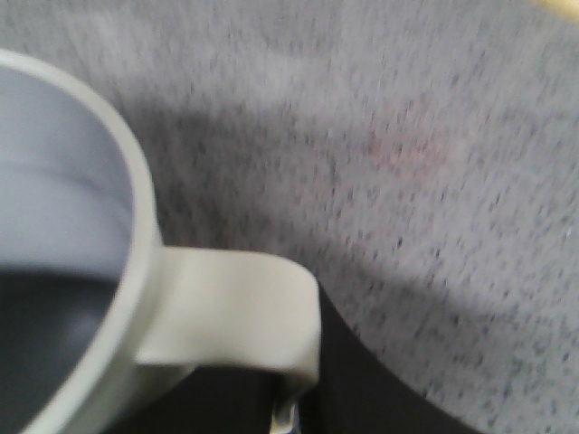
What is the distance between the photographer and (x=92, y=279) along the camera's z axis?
5.98 inches

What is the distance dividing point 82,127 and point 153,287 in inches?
1.76

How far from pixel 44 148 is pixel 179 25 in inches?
5.74

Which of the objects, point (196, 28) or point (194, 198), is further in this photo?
point (196, 28)

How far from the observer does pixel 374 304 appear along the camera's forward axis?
0.167 metres

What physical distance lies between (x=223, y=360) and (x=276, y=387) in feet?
0.044

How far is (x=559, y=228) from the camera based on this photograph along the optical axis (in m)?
0.185

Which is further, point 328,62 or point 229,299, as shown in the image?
point 328,62

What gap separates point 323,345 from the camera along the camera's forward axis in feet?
0.266

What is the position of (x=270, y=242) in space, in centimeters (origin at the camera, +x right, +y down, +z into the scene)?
(-0.6, 1.5, 17.8)

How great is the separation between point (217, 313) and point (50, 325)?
102 mm

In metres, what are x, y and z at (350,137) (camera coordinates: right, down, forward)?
(0.029, -0.032, 0.205)

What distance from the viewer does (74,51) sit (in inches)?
8.64

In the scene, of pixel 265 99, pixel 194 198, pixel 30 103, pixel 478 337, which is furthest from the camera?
pixel 265 99

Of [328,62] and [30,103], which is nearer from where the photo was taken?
[30,103]

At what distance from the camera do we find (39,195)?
122mm

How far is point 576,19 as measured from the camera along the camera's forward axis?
0.244 meters

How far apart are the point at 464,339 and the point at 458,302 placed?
0.044 ft

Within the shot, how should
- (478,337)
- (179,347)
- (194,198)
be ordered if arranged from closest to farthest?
(179,347), (478,337), (194,198)

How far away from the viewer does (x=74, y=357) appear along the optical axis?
0.147 m

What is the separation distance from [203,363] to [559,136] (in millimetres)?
201

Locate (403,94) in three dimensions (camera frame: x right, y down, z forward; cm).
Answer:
(5.7, -5.5, 21.9)

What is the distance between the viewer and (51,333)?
15.1 centimetres
